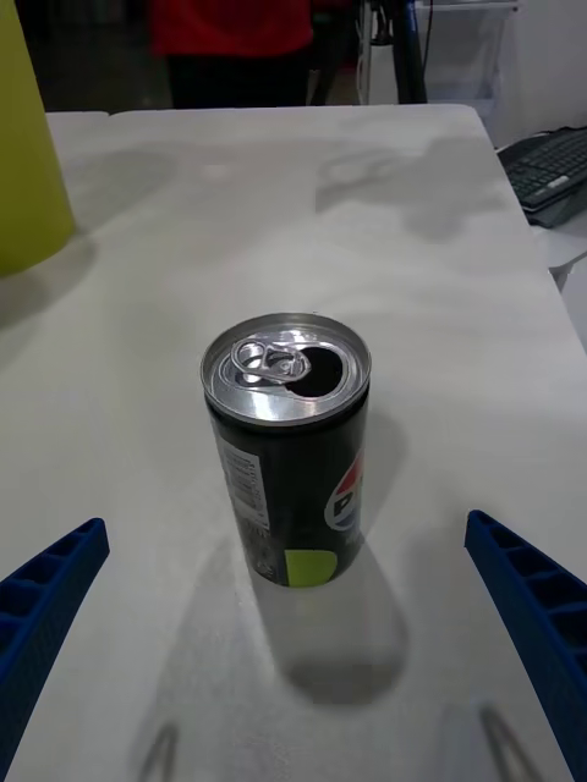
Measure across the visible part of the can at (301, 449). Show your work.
Physical size ~ 4.7 cm
Edge pixels: (218, 449), (362, 449)
Apparent size = 362 - 218 = 144 px
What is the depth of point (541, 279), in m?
0.37
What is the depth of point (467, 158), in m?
0.57
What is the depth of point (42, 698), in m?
0.18
